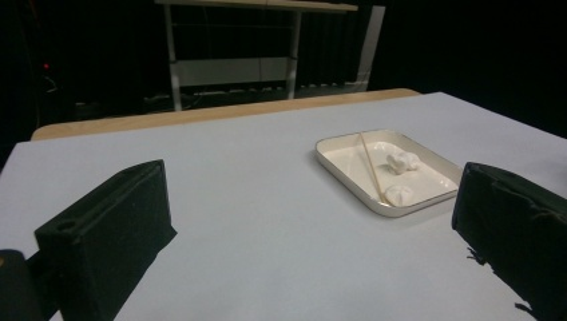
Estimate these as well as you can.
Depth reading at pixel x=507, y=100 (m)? Looks like 0.855 m.
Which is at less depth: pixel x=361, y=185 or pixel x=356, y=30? I'd say pixel x=361, y=185.
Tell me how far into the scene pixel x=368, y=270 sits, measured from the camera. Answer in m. It's about 0.240 m away.
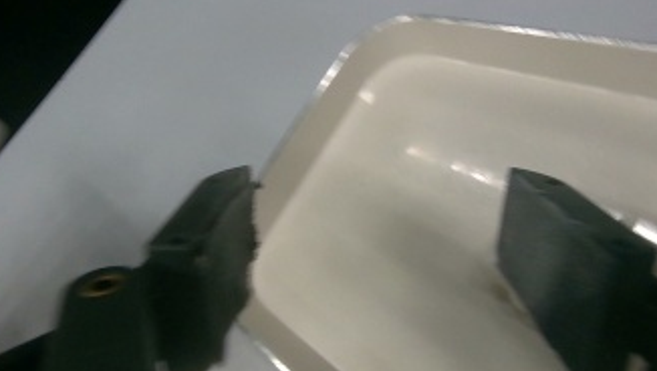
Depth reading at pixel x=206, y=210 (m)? Looks like 0.082 m.
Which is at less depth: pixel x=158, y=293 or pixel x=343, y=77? I'd say pixel x=158, y=293.
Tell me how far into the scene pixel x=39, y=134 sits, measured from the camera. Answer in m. It's about 0.389 m away.
